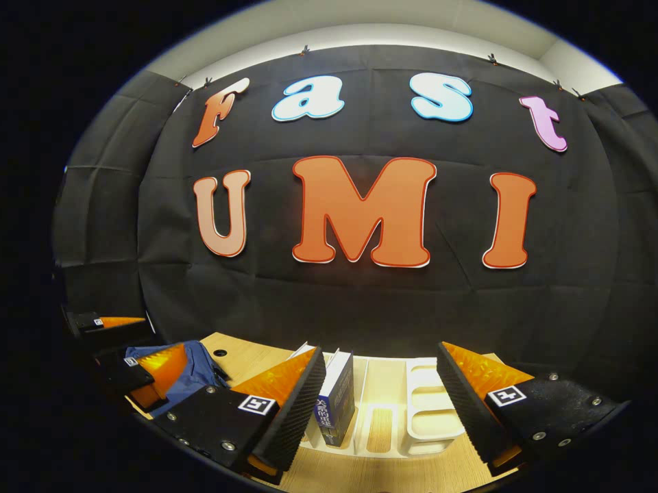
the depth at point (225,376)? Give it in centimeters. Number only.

48.2

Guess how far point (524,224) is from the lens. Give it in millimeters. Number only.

426

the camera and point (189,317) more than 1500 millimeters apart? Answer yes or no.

no

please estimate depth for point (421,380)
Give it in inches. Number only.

12.4

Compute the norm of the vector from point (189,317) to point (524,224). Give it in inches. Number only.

50.7

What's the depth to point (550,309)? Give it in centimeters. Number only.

41.9

